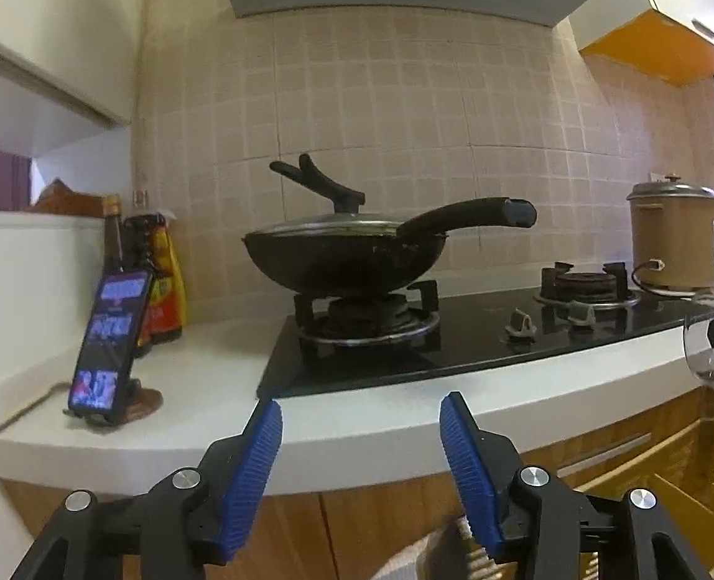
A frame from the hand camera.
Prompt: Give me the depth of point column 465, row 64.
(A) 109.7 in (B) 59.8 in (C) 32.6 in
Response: C

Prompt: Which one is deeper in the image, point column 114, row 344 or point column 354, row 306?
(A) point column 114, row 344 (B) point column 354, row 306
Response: B

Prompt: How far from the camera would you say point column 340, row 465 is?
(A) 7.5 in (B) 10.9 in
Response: B

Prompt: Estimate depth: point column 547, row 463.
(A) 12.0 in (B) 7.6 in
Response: A

